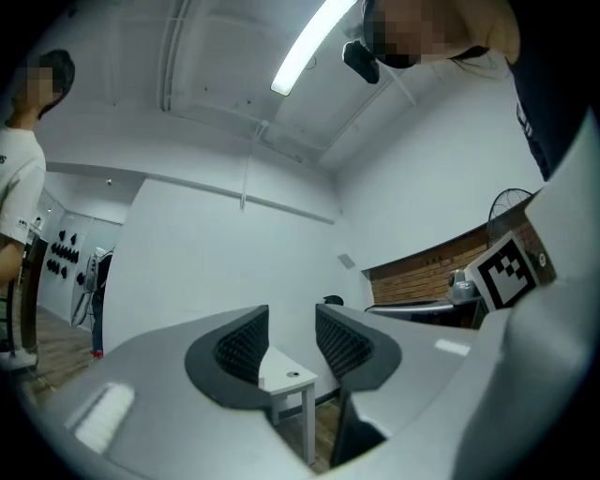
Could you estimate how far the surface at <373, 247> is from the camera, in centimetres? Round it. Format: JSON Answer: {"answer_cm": 161}
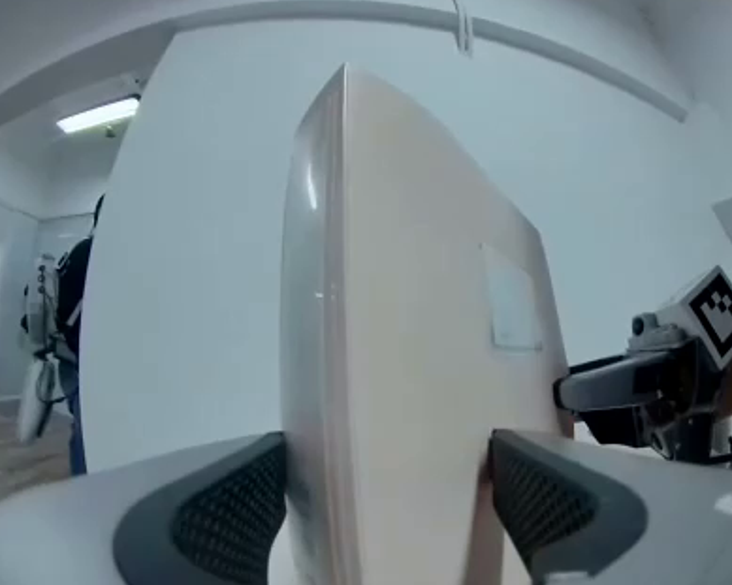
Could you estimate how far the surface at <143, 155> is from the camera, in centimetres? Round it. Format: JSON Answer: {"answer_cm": 65}
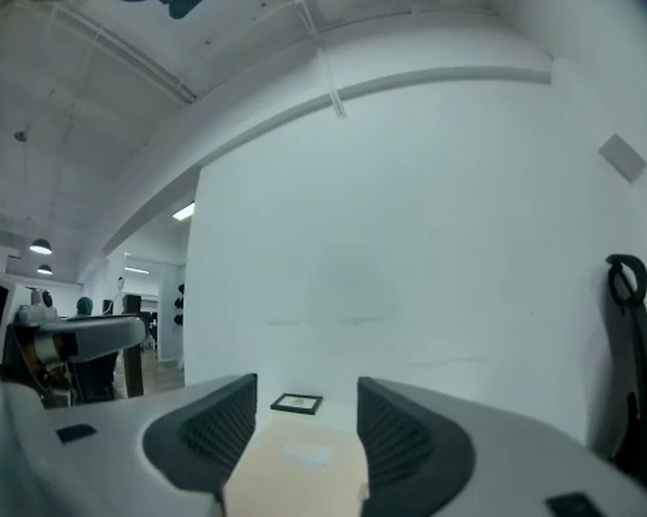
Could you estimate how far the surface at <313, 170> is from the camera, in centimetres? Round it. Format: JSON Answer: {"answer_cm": 86}
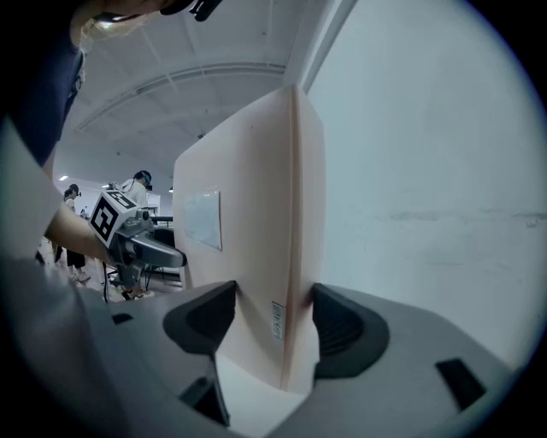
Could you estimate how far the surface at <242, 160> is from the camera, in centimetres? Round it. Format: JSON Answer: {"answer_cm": 9}
